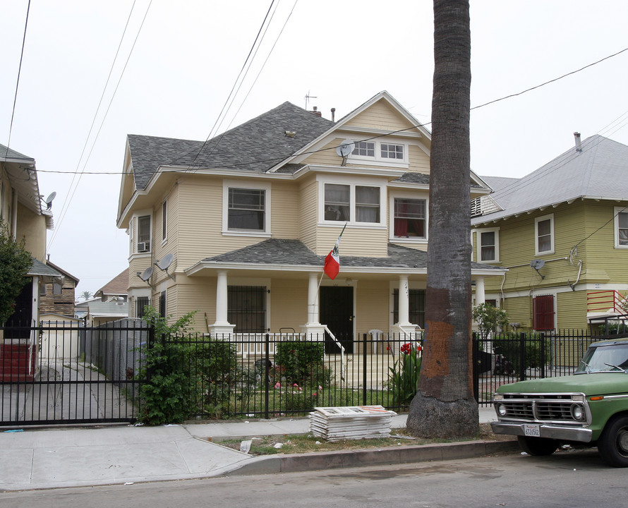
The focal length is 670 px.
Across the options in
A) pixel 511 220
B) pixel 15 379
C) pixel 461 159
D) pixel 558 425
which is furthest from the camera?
pixel 511 220

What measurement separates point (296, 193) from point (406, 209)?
12.7 feet

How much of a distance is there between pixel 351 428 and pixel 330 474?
1498mm

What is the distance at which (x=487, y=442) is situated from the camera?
10.2 m

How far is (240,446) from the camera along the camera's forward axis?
9750mm

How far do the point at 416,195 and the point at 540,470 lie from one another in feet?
50.4

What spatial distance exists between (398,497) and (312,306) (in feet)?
41.9

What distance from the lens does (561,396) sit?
8852 mm

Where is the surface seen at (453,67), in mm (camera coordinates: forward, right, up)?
(10859, 2247, 3009)

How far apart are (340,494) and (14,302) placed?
10.6 m

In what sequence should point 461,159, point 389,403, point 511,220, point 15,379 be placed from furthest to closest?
point 511,220 > point 15,379 > point 389,403 > point 461,159

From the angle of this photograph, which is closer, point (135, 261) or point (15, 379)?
point (15, 379)

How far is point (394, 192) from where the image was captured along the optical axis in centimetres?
2289

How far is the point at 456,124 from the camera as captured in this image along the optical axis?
1085 centimetres

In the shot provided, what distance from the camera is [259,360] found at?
1955 cm

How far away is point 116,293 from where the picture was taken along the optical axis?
61.3 m

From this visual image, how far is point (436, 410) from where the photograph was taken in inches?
413

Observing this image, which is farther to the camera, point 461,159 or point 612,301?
point 612,301

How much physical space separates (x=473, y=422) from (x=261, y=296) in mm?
11986

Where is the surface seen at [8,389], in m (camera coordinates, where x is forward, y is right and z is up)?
(16.16, -7.34, -3.26)

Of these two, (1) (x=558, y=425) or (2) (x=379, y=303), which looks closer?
(1) (x=558, y=425)

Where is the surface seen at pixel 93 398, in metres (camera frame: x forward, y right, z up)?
(15.46, -5.06, -3.33)

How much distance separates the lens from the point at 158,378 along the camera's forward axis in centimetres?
1137
